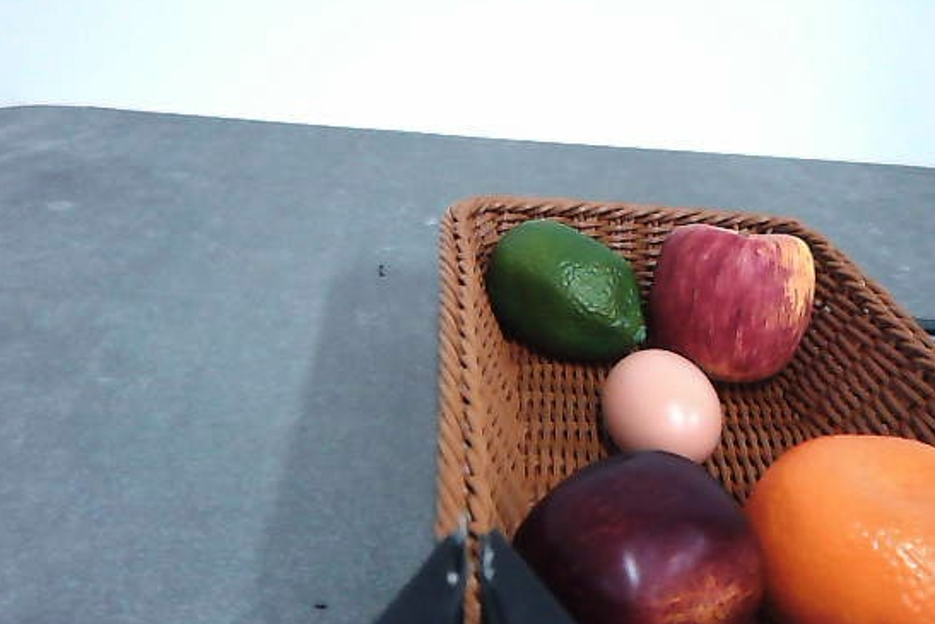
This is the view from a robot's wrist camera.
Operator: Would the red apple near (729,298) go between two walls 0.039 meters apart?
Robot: no
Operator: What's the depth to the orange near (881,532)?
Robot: approx. 0.209 meters
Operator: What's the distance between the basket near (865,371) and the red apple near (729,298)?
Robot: approx. 0.065 meters
